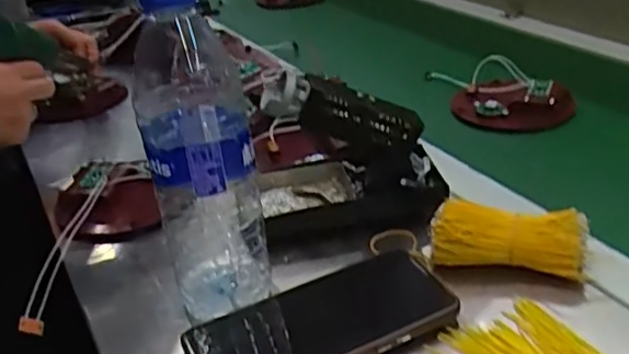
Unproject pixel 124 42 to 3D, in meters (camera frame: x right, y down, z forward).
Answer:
(-0.244, -0.173, 0.870)

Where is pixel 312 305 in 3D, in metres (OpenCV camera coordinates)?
(-0.001, 0.091, 0.478)

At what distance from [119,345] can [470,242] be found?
254 millimetres

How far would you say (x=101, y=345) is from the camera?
0.473 metres

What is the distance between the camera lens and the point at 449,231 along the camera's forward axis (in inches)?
17.71

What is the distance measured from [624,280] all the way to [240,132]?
262 mm

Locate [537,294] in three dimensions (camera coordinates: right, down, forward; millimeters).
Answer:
(153, 81, 459)

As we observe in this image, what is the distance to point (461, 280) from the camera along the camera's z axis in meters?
0.469

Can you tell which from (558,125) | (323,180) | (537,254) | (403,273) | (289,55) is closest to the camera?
(537,254)

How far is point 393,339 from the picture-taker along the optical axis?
0.399 meters

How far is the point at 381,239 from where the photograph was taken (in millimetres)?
504

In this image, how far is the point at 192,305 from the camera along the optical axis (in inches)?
17.83

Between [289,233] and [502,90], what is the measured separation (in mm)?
306

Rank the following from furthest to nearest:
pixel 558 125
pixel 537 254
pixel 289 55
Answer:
pixel 289 55 > pixel 558 125 > pixel 537 254

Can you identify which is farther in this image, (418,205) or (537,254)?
(418,205)

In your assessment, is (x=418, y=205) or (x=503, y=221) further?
(x=418, y=205)

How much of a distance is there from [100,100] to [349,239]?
485 millimetres

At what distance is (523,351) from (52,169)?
650 millimetres

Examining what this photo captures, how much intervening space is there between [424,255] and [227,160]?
0.604 feet

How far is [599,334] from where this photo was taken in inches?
16.33

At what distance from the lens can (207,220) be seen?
43.0 cm

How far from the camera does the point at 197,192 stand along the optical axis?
407 millimetres

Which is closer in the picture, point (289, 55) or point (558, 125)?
point (558, 125)
